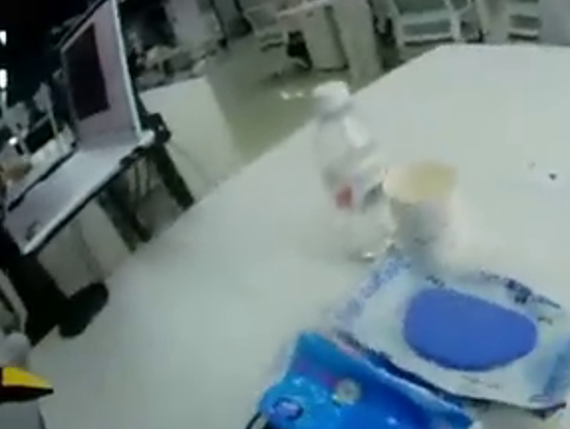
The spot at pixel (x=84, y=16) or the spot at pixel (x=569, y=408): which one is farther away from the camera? the spot at pixel (x=84, y=16)
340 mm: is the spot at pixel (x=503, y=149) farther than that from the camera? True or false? true
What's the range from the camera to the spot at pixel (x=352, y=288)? about 395 mm
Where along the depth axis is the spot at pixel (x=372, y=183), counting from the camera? about 372 mm
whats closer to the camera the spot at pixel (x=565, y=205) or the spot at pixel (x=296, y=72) the spot at pixel (x=565, y=205)
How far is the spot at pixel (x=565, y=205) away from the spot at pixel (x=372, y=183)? about 211 mm
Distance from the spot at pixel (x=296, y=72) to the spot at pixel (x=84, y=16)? about 4413 mm
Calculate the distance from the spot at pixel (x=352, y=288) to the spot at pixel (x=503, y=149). about 292 mm
